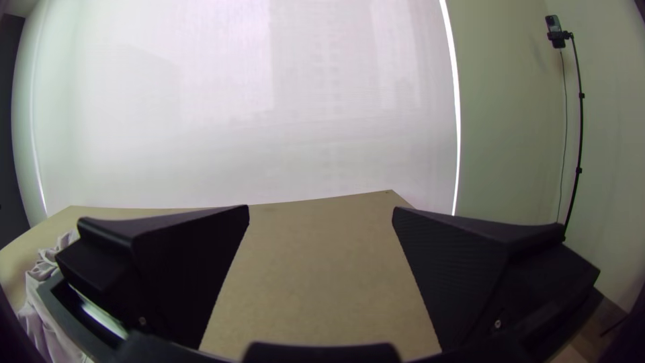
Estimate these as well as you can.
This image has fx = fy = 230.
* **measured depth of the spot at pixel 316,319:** 20.2 centimetres
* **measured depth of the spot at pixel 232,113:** 54.5 centimetres
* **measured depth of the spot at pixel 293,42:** 53.8 centimetres
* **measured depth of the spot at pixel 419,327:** 16.9 centimetres
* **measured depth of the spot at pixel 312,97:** 56.6 centimetres
